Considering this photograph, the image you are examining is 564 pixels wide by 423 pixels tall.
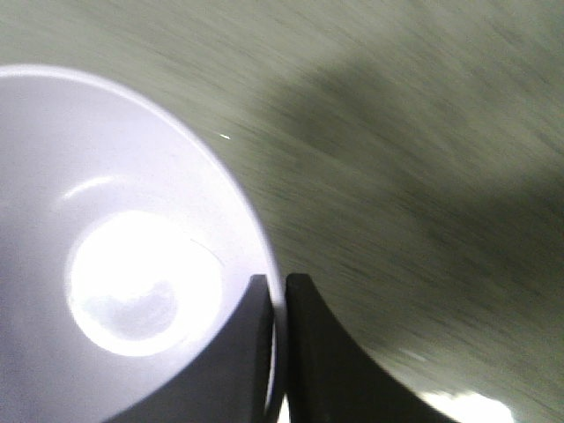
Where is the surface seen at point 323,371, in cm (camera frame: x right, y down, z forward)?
(0.7, 2.9, 7.3)

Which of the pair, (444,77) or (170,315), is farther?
(444,77)

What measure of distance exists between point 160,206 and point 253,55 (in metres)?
0.102

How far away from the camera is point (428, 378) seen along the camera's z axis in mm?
218

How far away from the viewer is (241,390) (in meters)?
0.066

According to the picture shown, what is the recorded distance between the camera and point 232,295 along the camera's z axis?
0.526 ft

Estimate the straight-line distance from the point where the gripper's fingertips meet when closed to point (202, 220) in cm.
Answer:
5.6

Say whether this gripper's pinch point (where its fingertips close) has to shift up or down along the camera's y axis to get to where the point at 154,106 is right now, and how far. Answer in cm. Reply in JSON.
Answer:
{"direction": "up", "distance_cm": 5.6}

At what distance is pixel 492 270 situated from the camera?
22.1 centimetres

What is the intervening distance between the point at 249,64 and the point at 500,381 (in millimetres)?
199

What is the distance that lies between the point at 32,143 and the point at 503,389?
0.747 ft

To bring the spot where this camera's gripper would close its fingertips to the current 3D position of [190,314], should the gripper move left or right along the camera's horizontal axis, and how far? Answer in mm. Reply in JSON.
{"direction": "left", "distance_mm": 35}

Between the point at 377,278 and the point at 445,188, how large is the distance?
0.060 meters

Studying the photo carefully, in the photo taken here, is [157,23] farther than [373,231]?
Yes

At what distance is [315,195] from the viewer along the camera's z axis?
9.63 inches

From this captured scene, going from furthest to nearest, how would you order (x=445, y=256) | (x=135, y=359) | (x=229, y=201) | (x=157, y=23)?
(x=157, y=23)
(x=445, y=256)
(x=135, y=359)
(x=229, y=201)

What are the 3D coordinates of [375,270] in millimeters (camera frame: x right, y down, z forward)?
(51, 40, 234)

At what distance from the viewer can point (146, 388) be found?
0.521 ft

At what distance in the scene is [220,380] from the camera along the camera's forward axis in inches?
2.72

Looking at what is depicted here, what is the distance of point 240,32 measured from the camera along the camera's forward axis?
0.749 feet

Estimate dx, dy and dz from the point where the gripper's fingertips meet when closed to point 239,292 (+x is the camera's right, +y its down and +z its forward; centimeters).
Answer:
(-1.5, 0.4, 3.7)

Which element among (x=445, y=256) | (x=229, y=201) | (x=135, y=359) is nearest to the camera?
(x=229, y=201)

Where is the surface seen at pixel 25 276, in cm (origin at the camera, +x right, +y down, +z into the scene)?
(-9.4, 2.9, 16.1)

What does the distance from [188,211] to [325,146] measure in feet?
0.353

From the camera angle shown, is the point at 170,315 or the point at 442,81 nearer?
the point at 170,315

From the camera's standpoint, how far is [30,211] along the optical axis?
15.9 cm

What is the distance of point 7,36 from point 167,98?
0.605 feet
